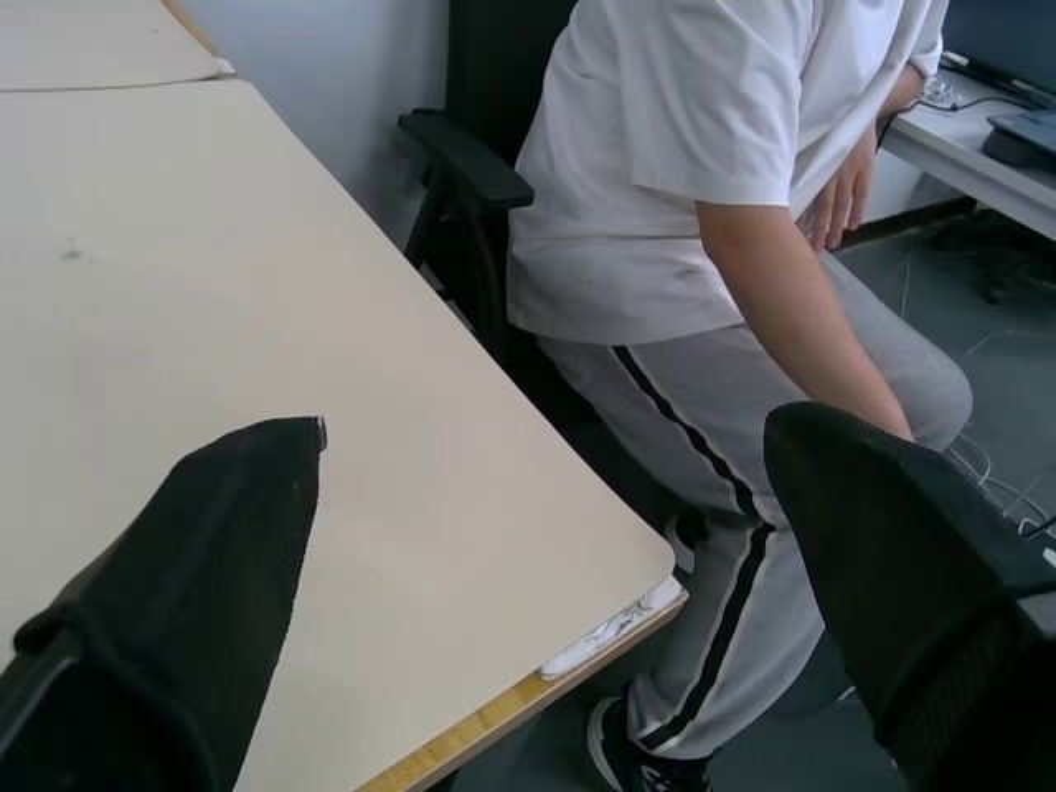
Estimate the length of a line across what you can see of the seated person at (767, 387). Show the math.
Physical span ≈ 41.5 cm
Opposite edges: (589, 399), (963, 375)
Span in pixels = √((963 - 589)² + (399 - 375)²) = 375 px
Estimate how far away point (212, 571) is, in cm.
6.5
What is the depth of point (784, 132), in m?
0.543
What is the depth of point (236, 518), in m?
0.071
